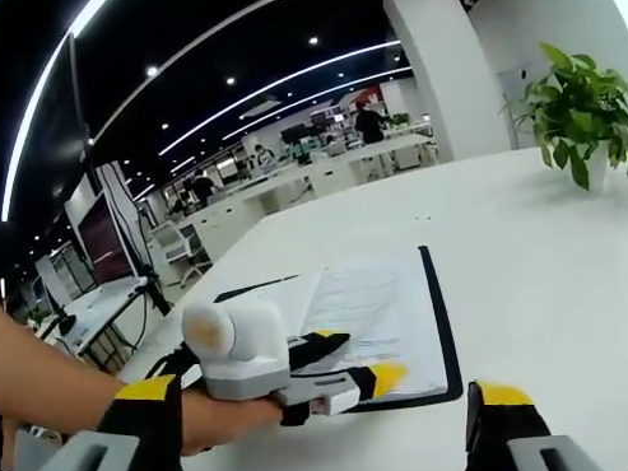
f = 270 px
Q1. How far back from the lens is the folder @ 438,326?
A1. 27.8 cm

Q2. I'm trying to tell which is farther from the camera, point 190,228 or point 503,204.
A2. point 190,228

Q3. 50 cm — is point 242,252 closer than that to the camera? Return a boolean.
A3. false

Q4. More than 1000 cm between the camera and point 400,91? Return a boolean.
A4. false

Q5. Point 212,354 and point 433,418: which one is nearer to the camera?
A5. point 212,354

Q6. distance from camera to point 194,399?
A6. 15.8 cm

